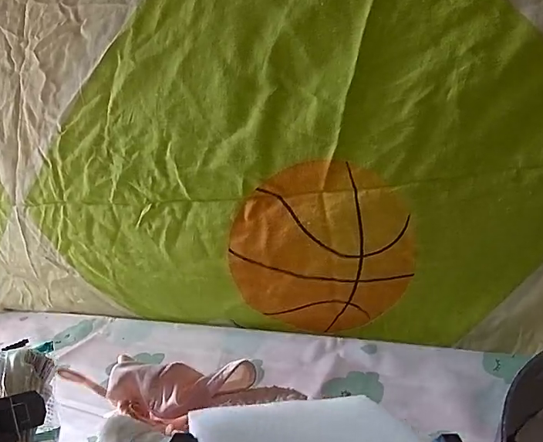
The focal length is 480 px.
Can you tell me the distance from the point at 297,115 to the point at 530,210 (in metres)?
0.177

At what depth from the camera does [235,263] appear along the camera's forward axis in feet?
1.260

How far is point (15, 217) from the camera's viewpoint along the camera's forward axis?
466 millimetres

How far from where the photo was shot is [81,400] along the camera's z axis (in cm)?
33.1

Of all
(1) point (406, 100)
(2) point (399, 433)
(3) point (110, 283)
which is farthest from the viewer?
(3) point (110, 283)

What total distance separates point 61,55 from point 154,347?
0.287 m

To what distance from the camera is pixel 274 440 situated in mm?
107

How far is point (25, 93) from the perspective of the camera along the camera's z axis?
41.8cm

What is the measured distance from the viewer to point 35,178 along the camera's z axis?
1.436ft

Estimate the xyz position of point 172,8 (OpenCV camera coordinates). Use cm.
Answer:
(-7.9, -17.1, 34.5)

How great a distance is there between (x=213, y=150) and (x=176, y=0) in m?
0.127

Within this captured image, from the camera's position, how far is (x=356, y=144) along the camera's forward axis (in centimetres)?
32.1

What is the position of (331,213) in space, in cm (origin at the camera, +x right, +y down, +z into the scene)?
(4.3, -0.6, 34.2)

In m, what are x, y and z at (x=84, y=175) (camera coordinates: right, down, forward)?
(-0.171, -0.047, 0.412)

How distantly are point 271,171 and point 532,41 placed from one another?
0.207 meters

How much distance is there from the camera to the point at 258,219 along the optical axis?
1.191 feet

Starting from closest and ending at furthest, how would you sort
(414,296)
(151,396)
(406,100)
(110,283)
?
1. (151,396)
2. (406,100)
3. (414,296)
4. (110,283)

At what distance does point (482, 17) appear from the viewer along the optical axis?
0.888 feet

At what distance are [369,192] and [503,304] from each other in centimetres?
14.0

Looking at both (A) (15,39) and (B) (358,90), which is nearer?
(B) (358,90)

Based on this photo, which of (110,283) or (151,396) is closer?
(151,396)

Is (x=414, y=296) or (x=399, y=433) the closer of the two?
(x=399, y=433)

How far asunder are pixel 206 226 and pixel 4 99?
0.271 m
